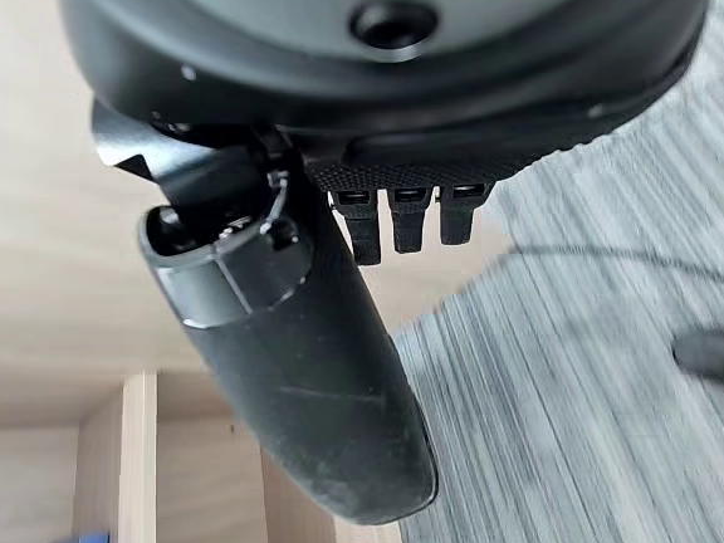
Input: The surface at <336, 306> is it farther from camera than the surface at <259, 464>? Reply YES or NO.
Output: NO
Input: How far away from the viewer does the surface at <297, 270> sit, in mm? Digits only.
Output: 60
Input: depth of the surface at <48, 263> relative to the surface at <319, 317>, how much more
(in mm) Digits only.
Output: 228
